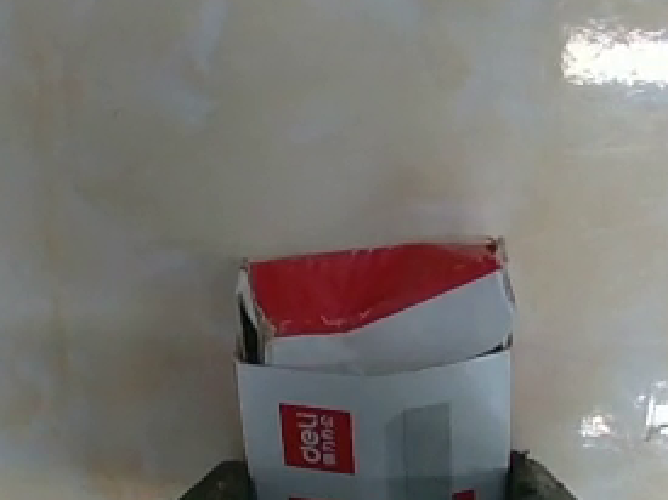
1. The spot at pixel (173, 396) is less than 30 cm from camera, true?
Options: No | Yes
Yes
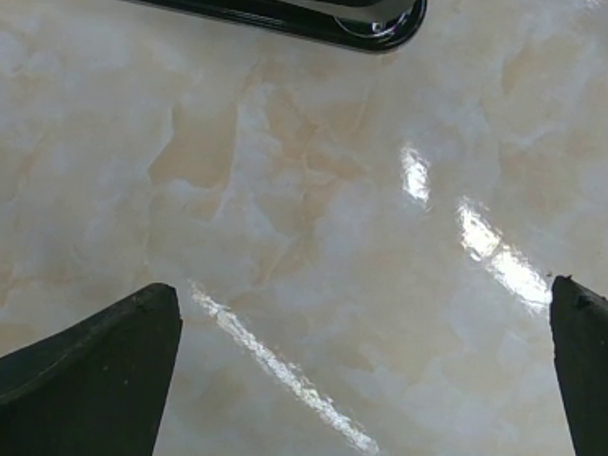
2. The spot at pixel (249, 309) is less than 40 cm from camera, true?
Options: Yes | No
Yes
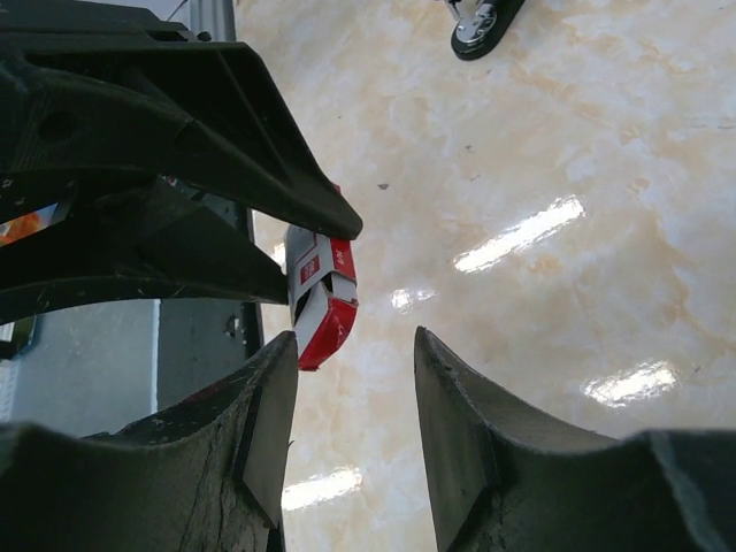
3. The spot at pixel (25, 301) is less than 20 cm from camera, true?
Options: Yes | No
Yes
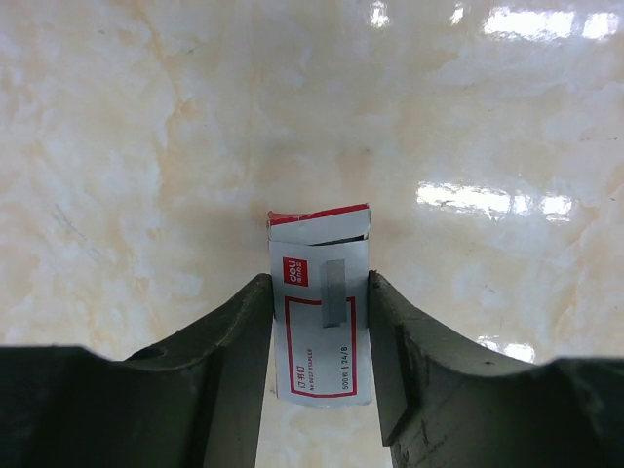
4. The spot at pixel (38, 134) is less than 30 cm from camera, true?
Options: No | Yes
Yes
